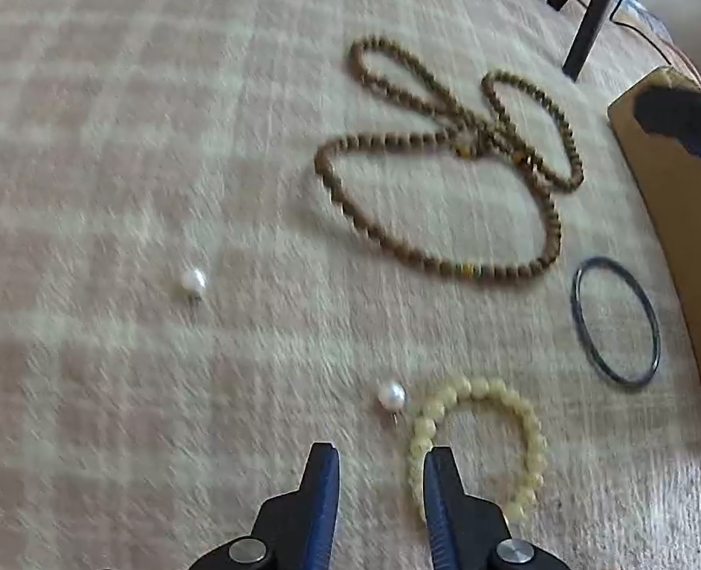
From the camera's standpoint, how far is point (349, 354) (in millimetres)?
162

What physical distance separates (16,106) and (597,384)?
284 millimetres

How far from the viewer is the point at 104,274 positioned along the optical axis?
0.472ft

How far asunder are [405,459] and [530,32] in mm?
346

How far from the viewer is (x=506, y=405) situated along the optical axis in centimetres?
17.4

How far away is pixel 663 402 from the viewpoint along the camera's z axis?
0.690 feet

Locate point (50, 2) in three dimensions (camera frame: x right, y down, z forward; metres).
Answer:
(-0.159, -0.154, 0.184)

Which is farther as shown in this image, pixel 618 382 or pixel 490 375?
pixel 618 382

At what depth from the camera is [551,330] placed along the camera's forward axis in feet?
0.65

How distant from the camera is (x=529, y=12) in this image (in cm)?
35.7

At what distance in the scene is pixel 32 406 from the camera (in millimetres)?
119

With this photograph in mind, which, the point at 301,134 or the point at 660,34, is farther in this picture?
the point at 660,34

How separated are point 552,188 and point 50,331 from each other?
24.3 centimetres

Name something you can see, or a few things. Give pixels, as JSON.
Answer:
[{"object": "cream beaded bracelet", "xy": [481, 449]}]

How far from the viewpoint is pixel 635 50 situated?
1.417 ft

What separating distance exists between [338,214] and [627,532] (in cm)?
19.1

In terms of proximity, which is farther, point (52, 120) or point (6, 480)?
point (52, 120)

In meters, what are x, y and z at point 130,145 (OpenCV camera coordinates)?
(-0.085, -0.056, 0.166)
